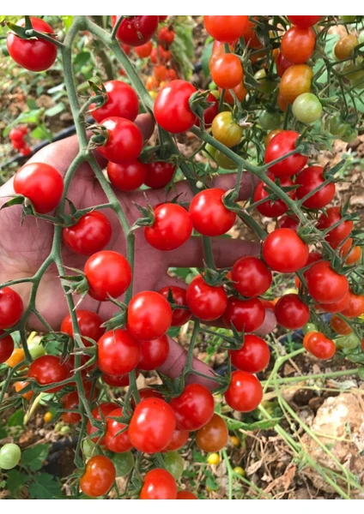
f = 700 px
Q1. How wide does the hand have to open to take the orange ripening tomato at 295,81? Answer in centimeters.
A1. 2.3

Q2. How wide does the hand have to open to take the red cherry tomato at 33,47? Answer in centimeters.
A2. 2.7

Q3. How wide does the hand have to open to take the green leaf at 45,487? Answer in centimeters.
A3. 2.6

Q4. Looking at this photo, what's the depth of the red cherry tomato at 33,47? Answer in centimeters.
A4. 39.5

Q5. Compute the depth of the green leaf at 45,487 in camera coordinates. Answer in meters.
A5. 0.556

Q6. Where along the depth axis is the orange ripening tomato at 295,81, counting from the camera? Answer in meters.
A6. 0.396

